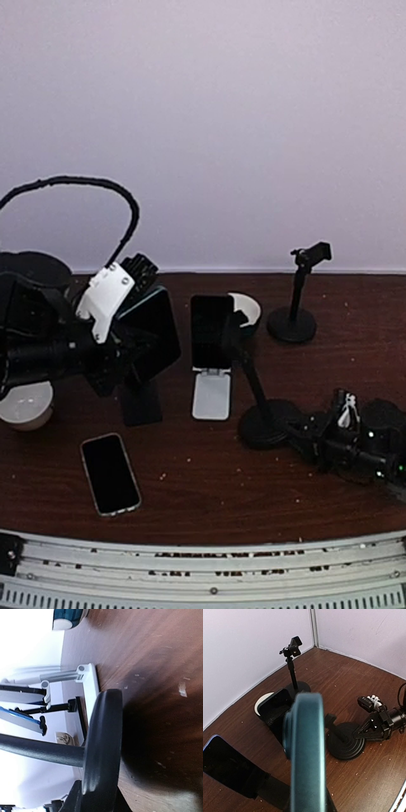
Question: How much should the end effector move right or left, up or down, and forward or back to get to the base disc @ 101,744? Reply in plain English.
Answer: 0 cm to the right, 4 cm up and 0 cm back, relative to the hand.

